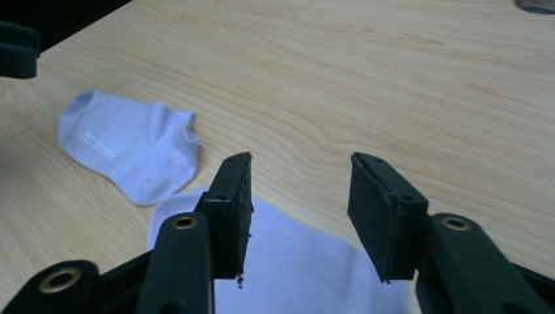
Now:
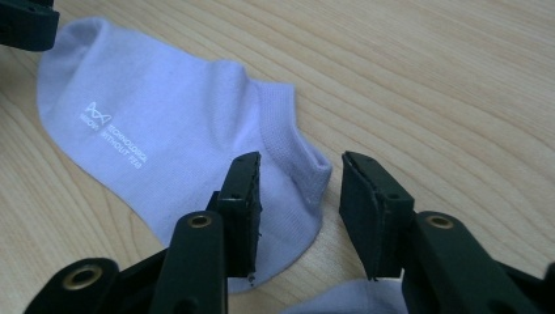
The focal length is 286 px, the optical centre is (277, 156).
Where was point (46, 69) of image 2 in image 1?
[63, 119]
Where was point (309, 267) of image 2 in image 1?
[190, 190]
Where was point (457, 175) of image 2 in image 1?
[268, 142]
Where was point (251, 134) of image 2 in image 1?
[168, 135]
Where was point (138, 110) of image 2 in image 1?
[112, 133]
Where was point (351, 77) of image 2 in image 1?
[226, 104]
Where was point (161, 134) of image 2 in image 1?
[124, 142]
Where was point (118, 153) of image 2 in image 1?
[100, 154]
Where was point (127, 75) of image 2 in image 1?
[107, 117]
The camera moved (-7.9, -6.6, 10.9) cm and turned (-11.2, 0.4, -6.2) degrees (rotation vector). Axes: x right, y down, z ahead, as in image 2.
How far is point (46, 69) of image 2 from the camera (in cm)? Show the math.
Match in image 1: (63, 119)
Lens distortion: small
With the camera's turn undone = (63, 119) rotated by (11.2, -0.4, 6.2) degrees = (57, 35)
Parallax in y = 35 - 69 = -34 px
Pixels from centre = 35 - 156 = -121 px
Depth = (focal length * move down - pixels from centre * move ahead) / parallax = (286 * (-6.6) - (-121) * 10.9) / (-34) = (-1887.6 - (-1318.9)) / (-34) = -568.7 / (-34) = 16.7 cm
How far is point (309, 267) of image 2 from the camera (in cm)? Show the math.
Match in image 1: (190, 190)
Lens distortion: small
With the camera's turn undone = (190, 190) rotated by (11.2, -0.4, 6.2) degrees = (188, 124)
Parallax in y = 124 - 267 = -143 px
Pixels from centre = 124 - 156 = -32 px
Depth = (focal length * move down - pixels from centre * move ahead) / parallax = (286 * (-6.6) - (-32) * 10.9) / (-143) = (-1887.6 - (-348.8)) / (-143) = -1538.8 / (-143) = 10.8 cm
